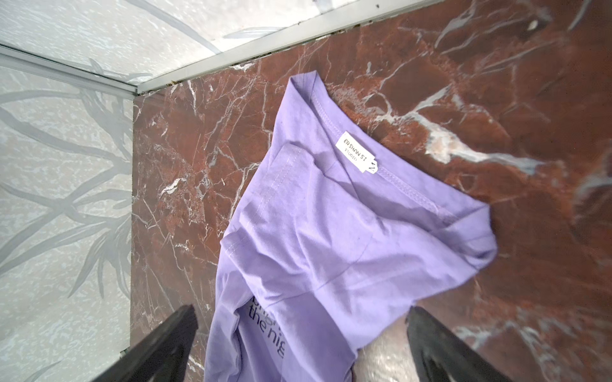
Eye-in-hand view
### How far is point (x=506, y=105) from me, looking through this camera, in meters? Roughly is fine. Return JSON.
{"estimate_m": 0.14}

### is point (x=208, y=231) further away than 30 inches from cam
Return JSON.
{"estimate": false}

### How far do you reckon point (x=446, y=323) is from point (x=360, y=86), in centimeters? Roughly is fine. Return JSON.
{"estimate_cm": 20}

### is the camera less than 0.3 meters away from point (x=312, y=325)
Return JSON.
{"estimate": true}

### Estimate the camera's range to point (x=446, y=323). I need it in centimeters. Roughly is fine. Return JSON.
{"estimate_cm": 17}

